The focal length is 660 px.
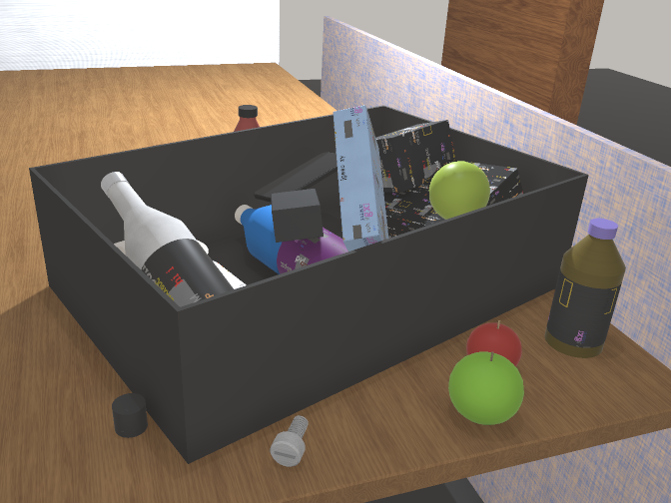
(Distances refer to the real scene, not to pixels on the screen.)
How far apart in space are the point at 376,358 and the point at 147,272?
27.0 cm

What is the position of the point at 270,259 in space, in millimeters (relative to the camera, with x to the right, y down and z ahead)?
(-90, 12, 903)

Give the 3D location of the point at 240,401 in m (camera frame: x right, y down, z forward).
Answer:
(-0.091, 0.144, 0.632)

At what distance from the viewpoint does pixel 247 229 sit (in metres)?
0.940

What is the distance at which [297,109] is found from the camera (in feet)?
5.716

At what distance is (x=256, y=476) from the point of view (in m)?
0.612

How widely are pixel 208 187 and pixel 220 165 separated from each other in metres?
0.037

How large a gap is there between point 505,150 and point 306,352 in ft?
1.597

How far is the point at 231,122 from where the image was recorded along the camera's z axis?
5.283 ft

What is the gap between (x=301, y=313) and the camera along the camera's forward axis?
25.13 inches

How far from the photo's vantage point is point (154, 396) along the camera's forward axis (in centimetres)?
64.9

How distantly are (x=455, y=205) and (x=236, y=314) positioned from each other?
1.144ft

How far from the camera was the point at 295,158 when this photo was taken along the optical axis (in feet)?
3.517

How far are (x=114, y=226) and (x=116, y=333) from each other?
0.853 ft

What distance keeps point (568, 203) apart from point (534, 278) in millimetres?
110

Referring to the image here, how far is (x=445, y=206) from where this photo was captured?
0.823 meters

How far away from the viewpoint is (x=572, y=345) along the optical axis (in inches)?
31.65

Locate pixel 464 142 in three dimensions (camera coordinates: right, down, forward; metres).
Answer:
(0.200, -0.169, 1.033)
